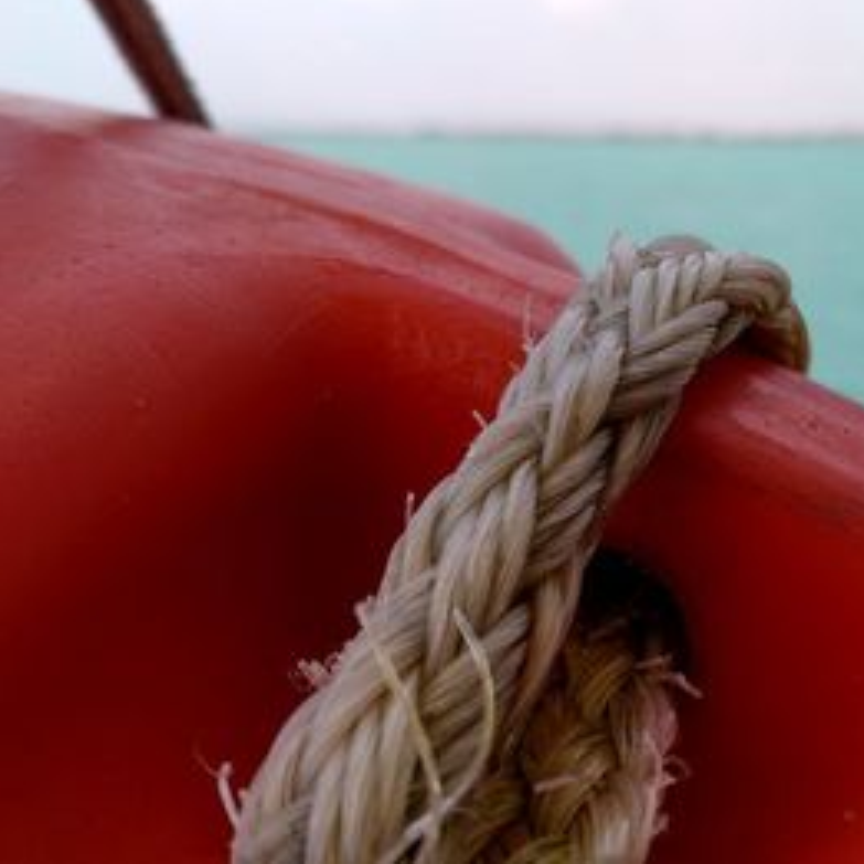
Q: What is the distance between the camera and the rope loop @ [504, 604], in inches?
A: 12.5 inches
